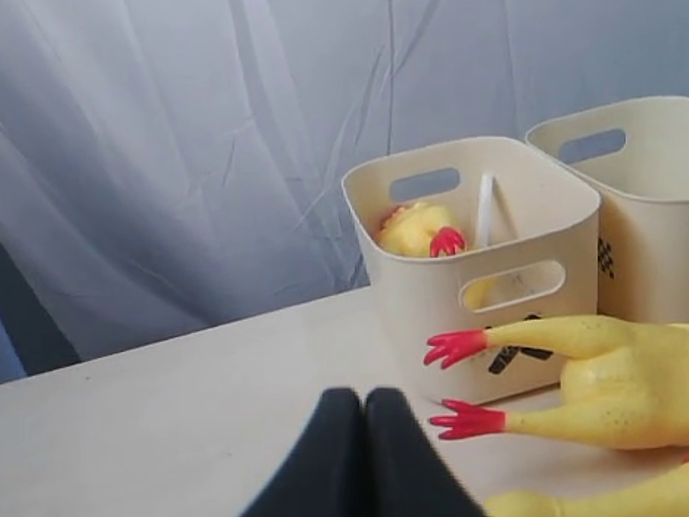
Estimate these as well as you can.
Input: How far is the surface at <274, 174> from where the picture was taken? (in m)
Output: 0.889 metres.
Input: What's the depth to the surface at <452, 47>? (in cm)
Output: 84.3 centimetres.
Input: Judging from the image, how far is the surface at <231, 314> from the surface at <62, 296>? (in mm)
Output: 240 millimetres.
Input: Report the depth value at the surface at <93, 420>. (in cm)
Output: 66.8 centimetres.
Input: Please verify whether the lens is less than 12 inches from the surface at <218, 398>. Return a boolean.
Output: False
